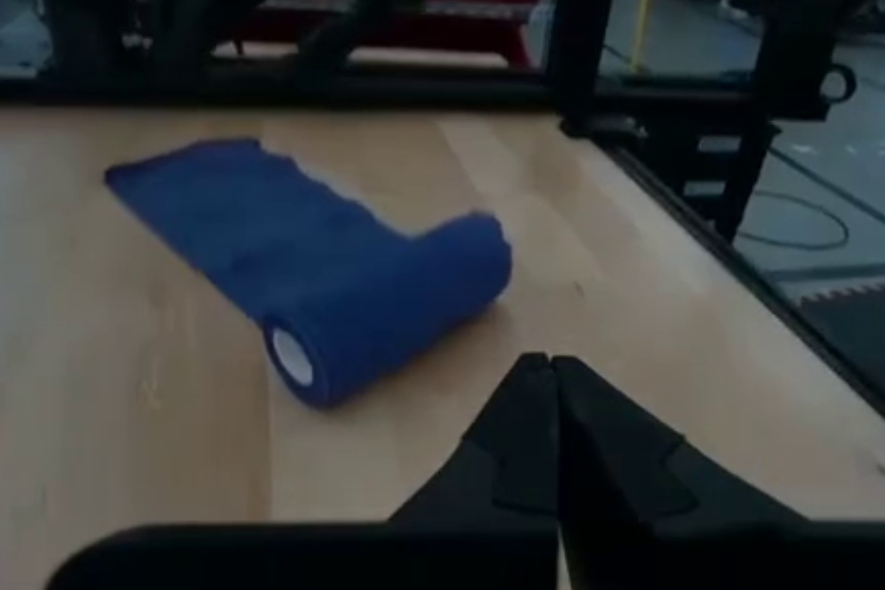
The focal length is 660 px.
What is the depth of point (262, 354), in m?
0.264
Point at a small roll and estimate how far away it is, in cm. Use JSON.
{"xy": [366, 321], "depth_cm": 24.5}
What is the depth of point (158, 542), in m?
0.035
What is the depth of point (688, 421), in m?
0.264
